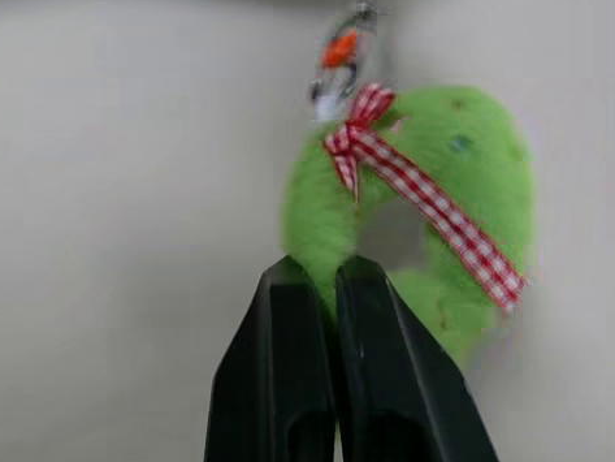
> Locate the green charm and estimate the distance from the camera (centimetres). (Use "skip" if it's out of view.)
(428,211), 10.3 cm
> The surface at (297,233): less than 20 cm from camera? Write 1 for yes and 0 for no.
1
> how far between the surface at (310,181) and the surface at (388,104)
2.7 cm
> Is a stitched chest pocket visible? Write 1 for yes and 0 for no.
0
